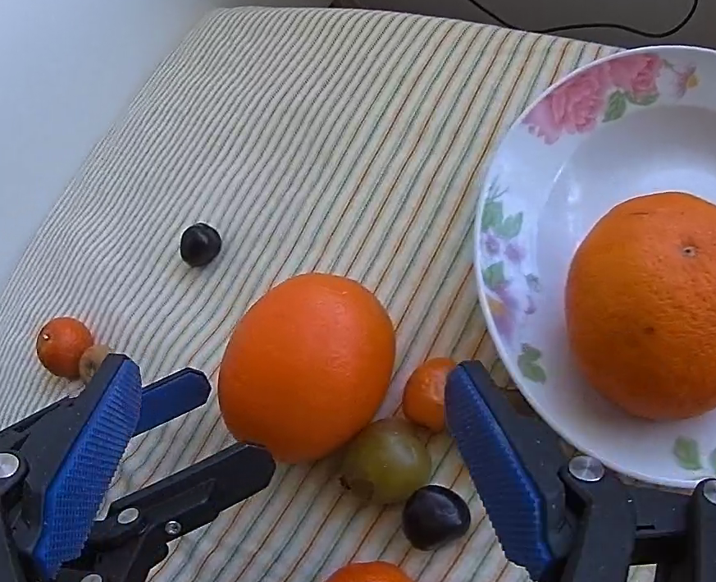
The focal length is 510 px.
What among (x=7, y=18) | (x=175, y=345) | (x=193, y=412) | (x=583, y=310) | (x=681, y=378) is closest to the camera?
(x=681, y=378)

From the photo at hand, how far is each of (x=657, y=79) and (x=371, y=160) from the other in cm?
15.2

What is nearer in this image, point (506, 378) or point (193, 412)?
point (506, 378)

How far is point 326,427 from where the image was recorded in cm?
17.6

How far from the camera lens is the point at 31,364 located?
1.024 ft

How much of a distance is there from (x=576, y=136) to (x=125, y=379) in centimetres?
19.1

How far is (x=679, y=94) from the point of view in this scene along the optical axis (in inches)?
6.98

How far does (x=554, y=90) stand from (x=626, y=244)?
0.312 feet

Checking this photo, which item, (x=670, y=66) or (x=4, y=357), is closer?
(x=670, y=66)

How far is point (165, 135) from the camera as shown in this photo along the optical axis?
0.355 meters

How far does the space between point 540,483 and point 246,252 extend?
8.81 inches

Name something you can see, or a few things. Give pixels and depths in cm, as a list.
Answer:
- white flowered plate (695, 100): 17.4 cm
- big smooth orange (305, 365): 17.0 cm

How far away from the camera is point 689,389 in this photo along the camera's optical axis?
0.384 feet

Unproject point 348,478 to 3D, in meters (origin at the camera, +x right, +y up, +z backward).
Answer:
(-0.002, -0.069, -0.177)

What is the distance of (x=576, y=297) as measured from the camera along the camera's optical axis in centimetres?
14.4

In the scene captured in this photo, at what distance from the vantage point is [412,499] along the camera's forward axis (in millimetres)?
169

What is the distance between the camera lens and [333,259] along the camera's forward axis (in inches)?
9.73

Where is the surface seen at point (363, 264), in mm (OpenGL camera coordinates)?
(3, 12, -240)
